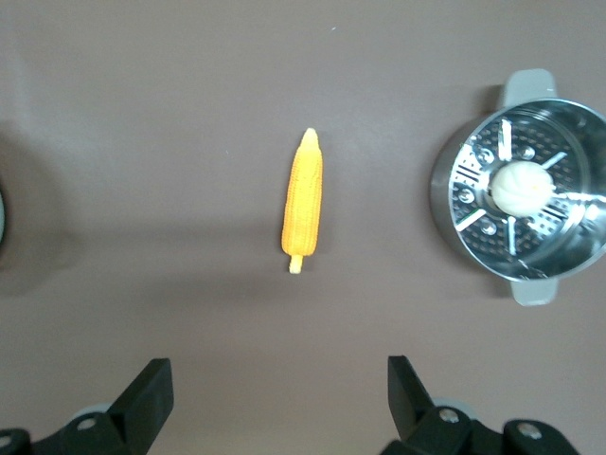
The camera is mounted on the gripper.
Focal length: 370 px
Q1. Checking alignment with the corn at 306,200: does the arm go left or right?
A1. right

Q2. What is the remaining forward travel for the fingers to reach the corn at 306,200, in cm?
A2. 34.5

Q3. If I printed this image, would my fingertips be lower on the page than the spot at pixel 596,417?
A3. no

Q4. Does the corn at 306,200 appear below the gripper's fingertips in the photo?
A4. no

